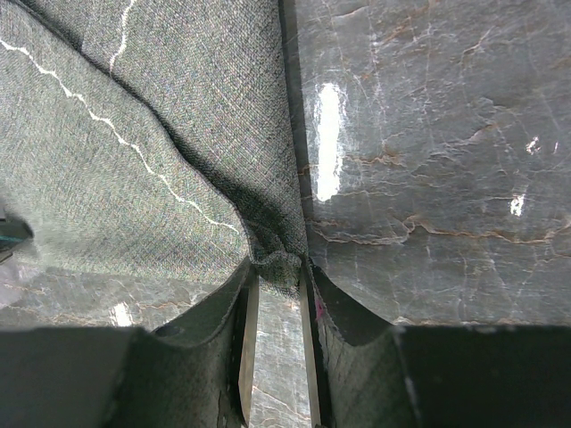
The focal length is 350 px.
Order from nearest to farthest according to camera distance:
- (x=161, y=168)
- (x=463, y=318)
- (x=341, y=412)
1. (x=341, y=412)
2. (x=463, y=318)
3. (x=161, y=168)

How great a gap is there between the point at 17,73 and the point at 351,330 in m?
0.236

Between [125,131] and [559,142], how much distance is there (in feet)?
0.553

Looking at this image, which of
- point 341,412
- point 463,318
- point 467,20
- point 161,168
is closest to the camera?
point 341,412

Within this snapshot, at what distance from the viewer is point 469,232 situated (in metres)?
0.119

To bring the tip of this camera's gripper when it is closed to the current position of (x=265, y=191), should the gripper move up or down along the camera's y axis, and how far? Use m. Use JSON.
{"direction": "up", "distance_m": 0.030}

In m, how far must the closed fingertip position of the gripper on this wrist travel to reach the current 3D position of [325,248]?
0.021

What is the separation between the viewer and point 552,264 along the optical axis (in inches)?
4.35

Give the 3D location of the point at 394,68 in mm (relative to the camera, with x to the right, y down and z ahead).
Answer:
(36, -48, 114)

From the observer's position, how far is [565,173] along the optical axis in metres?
0.101

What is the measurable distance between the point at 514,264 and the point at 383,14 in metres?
0.093

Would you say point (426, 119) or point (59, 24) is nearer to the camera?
point (426, 119)

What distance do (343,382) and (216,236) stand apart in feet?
0.336

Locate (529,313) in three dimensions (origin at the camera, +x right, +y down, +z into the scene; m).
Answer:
(0.084, 0.034, 0.118)

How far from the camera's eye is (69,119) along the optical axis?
0.185m

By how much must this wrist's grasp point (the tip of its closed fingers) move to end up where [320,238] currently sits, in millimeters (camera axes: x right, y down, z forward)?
(18, -11, -1)

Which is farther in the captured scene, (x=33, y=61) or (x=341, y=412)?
(x=33, y=61)

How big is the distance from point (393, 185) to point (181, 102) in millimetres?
92

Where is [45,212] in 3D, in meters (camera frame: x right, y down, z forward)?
(-0.150, -0.001, 0.216)

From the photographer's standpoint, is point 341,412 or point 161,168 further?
point 161,168

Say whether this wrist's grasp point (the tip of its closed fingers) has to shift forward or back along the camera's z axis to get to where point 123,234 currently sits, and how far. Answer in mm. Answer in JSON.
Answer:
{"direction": "forward", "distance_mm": 34}

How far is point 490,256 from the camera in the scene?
0.119 m

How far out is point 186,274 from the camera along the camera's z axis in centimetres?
16.8

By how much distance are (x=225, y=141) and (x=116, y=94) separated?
0.218 ft

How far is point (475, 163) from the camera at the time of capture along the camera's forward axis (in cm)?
11.2

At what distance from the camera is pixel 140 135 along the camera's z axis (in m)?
0.160

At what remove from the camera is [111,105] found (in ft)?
0.542
